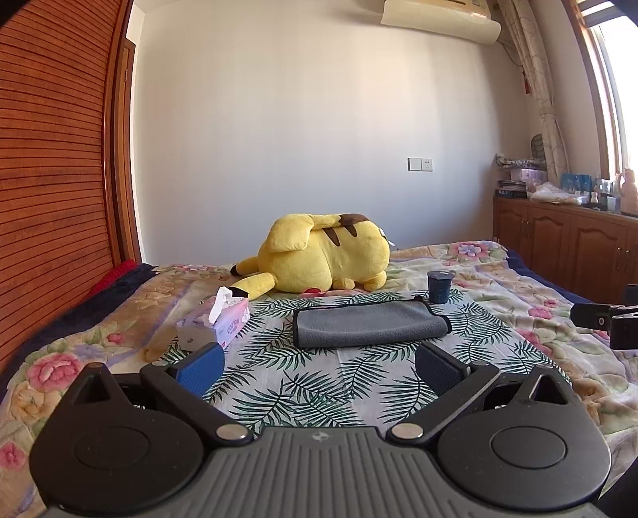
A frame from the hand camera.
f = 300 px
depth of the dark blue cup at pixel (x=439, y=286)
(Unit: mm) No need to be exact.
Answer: around 643mm
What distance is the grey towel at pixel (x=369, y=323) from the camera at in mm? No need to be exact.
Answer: around 555mm
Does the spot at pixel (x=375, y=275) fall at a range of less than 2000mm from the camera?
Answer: yes
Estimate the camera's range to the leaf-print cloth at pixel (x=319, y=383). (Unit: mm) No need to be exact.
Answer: around 403mm
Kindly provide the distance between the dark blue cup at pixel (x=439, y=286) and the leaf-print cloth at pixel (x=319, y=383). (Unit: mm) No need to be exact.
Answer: around 384mm
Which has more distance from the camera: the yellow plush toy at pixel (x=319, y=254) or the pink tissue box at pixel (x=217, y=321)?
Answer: the yellow plush toy
